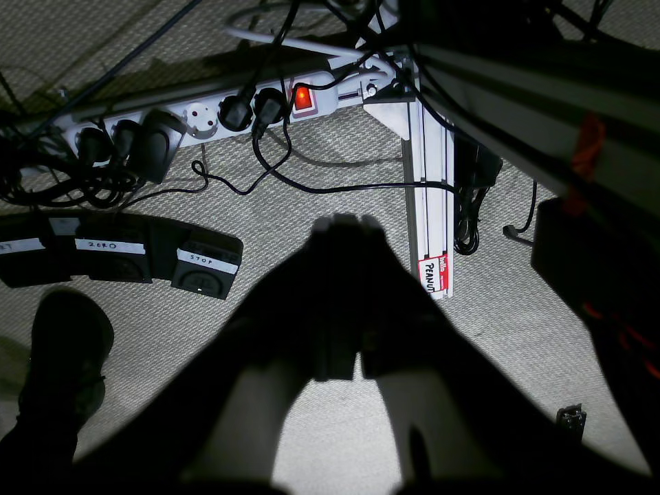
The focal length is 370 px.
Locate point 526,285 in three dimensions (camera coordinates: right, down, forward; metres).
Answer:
(0.404, 0.078, 0.750)

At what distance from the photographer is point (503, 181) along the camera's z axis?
623mm

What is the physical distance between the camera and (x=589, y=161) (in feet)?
0.57

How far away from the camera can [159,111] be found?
407mm

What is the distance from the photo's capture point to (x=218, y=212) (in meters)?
0.59

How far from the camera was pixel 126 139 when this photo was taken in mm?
412

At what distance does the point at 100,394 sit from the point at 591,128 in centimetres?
80.0

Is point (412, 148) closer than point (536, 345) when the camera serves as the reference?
Yes

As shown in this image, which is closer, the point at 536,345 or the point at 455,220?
the point at 455,220

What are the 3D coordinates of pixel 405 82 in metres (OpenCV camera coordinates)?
(0.083, -0.180, 0.405)

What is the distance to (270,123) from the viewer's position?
0.43 m

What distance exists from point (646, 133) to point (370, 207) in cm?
46.3

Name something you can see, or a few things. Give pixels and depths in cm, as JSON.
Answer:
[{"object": "dark shoe", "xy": [66, 359], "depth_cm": 61.0}]

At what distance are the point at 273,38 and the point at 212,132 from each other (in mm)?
133

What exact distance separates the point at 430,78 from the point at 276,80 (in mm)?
164

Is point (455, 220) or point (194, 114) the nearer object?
point (194, 114)

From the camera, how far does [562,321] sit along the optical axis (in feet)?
2.67

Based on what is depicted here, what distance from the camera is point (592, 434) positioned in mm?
1057
